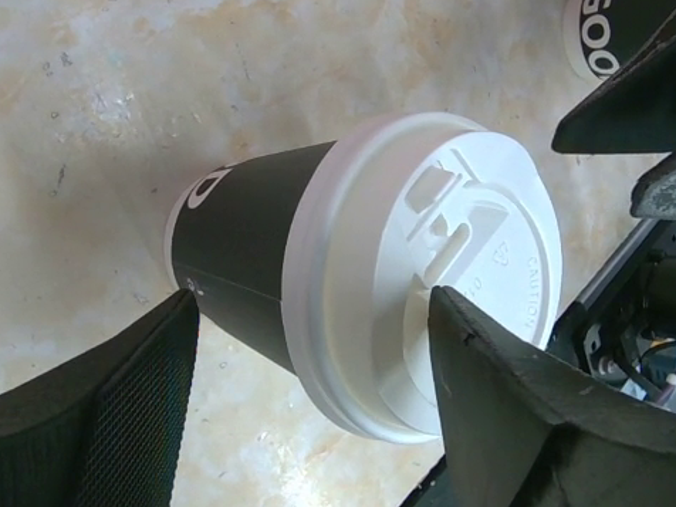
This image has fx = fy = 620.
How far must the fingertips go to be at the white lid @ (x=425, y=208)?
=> 35 mm
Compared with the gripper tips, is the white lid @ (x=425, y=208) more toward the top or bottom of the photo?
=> top
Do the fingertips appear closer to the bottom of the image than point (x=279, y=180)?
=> yes
